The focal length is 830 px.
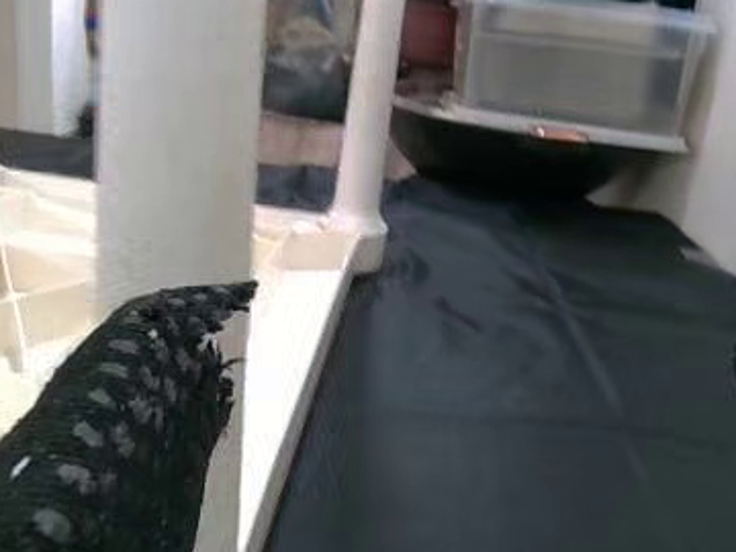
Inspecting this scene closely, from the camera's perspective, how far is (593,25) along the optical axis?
878mm

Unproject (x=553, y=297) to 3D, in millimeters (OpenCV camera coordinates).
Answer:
(147, 17, 653)

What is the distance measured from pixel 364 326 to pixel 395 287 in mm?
88

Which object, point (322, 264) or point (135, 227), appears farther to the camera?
point (322, 264)

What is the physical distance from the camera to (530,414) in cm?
46.8

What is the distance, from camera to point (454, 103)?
36.57 inches

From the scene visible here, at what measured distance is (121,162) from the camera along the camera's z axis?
0.14 metres

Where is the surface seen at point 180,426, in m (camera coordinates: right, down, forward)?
(-0.019, 0.015, 0.084)

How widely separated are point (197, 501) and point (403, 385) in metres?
0.40

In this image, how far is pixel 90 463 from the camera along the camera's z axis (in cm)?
6.9

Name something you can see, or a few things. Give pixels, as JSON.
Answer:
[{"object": "leg", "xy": [180, 43]}]

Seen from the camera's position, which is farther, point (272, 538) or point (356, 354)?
point (356, 354)

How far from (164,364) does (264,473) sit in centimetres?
27.7

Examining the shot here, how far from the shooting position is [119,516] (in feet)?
0.23

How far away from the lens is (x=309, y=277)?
59.8cm

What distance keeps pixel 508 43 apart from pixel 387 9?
310mm

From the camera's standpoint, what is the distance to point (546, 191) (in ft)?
3.20

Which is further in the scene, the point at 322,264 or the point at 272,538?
the point at 322,264
